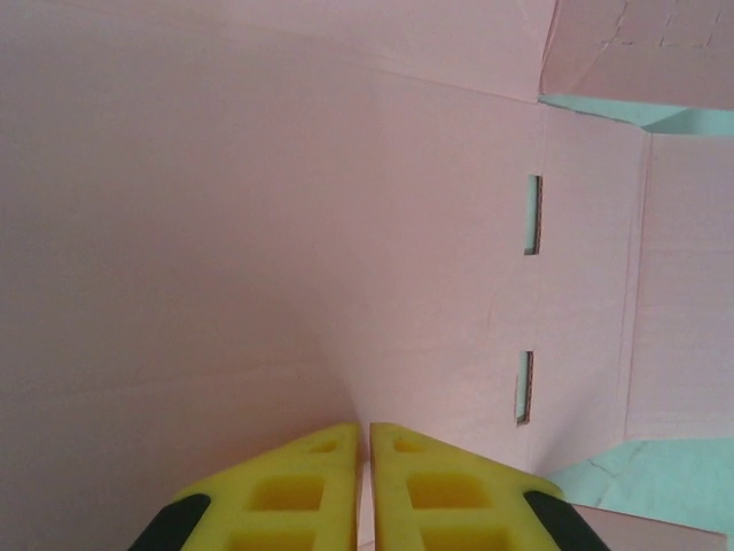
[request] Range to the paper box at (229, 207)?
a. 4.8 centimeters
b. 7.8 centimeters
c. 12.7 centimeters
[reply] b
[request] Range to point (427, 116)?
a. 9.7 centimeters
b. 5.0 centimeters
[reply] a
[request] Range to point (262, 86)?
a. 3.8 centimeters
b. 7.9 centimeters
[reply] b
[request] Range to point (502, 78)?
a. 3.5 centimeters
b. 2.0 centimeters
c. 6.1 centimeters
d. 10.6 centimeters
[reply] d
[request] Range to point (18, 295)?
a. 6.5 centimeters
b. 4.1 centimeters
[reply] a
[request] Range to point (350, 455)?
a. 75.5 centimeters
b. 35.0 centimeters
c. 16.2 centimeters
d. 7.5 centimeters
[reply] d
